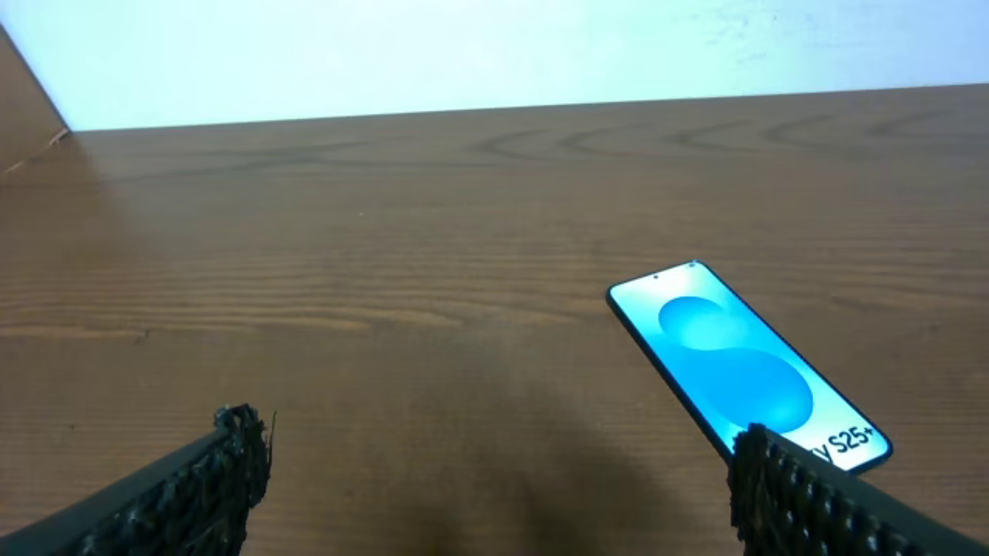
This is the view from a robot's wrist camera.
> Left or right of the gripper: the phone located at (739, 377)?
right
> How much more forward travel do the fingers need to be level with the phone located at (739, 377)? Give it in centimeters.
approx. 14.9 centimetres
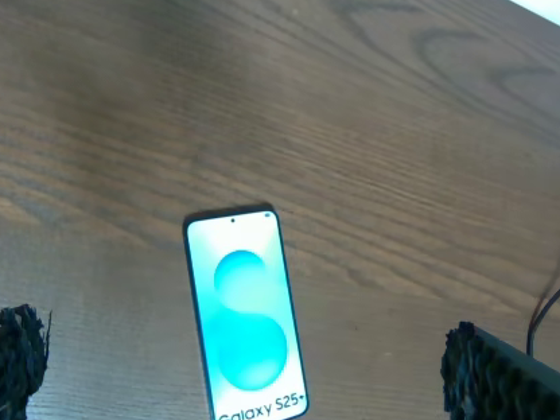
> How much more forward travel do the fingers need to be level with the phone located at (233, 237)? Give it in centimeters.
approx. 20.9 centimetres
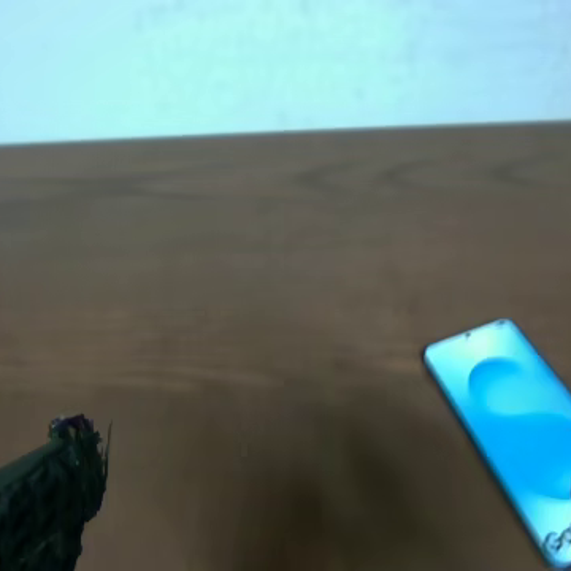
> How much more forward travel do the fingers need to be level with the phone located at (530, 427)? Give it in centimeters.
approx. 17.8 centimetres
